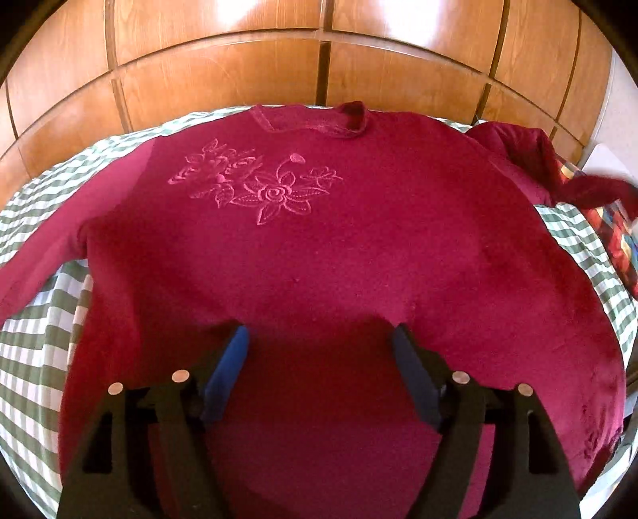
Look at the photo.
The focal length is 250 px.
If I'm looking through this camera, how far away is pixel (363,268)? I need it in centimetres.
It's roughly 13.2 centimetres from the lens.
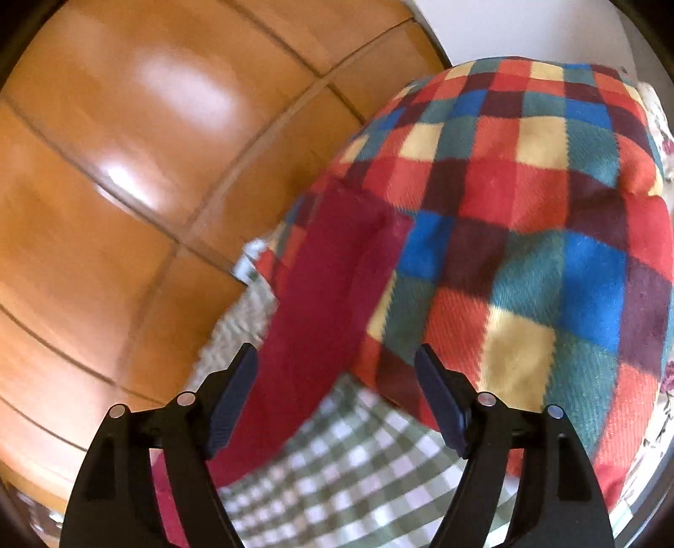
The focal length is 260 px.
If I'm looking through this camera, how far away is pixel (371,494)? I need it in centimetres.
It's roughly 15.1 centimetres from the lens.
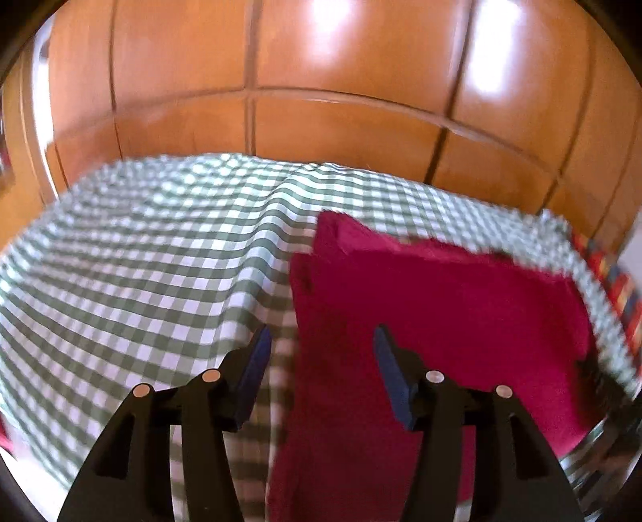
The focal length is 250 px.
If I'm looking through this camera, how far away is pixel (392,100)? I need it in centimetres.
It's roughly 37.1 centimetres from the lens.
